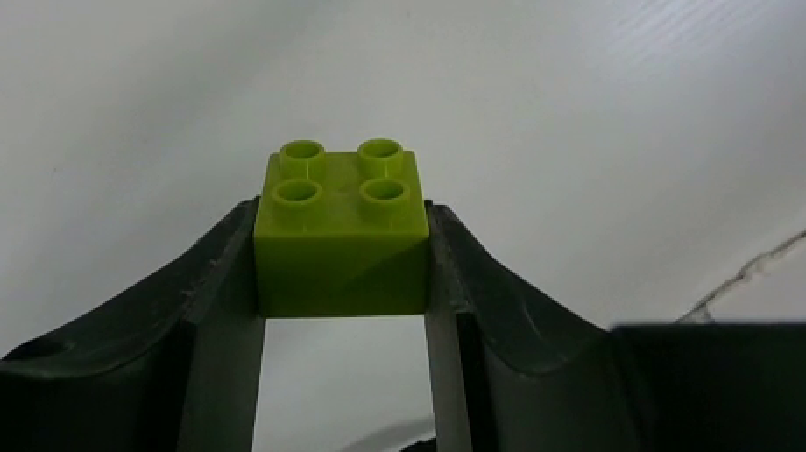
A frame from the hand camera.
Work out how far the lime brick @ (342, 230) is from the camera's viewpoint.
12.6 cm.
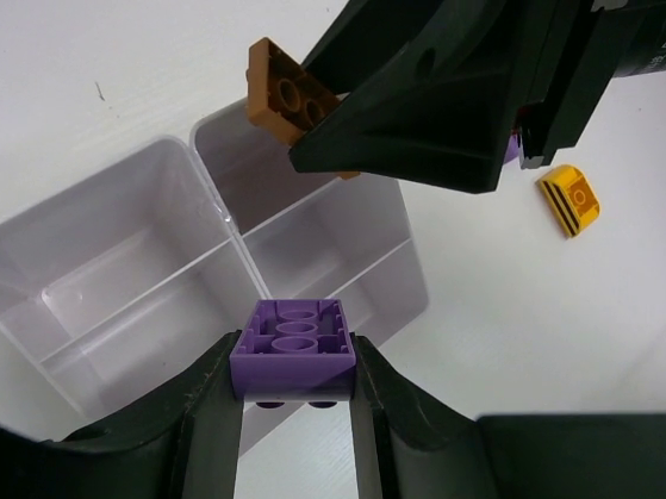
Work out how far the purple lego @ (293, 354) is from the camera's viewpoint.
12.3 cm.
